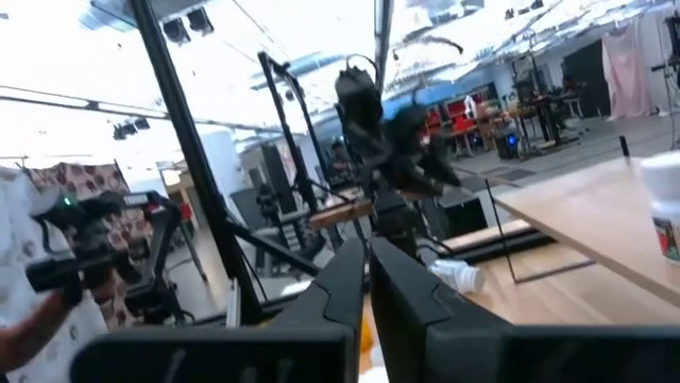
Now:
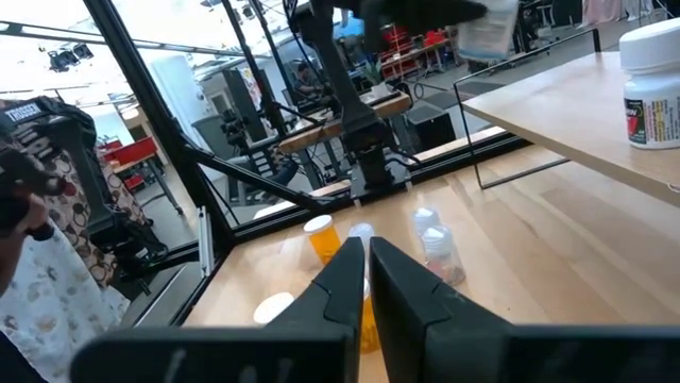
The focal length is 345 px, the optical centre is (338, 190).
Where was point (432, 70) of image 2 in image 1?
[462, 154]
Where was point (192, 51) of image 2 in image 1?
[236, 127]
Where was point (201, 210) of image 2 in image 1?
[233, 282]
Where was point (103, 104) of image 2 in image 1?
[150, 170]
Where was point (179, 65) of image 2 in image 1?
[223, 140]
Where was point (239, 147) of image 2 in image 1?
[271, 219]
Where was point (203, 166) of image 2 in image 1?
[238, 238]
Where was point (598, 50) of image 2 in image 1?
[627, 155]
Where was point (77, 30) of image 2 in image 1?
[141, 106]
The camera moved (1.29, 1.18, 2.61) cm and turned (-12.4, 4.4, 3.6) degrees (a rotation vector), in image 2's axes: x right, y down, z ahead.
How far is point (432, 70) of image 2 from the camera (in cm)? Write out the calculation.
In image 1: (462, 154)
Lens distortion: small
With the camera's turn undone = (462, 154) rotated by (12.4, -4.4, -3.6) degrees = (433, 70)
Parallax in x = 433 − 432 = 1 px, too small to triangulate
Estimated depth ≈ 415.5 cm
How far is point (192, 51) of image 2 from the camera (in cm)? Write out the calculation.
In image 1: (236, 127)
Lens distortion: small
With the camera's turn undone = (236, 127) rotated by (12.4, -4.4, -3.6) degrees = (192, 51)
Parallax in x = 192 − 192 = 0 px, too small to triangulate
Estimated depth ≈ 410.0 cm
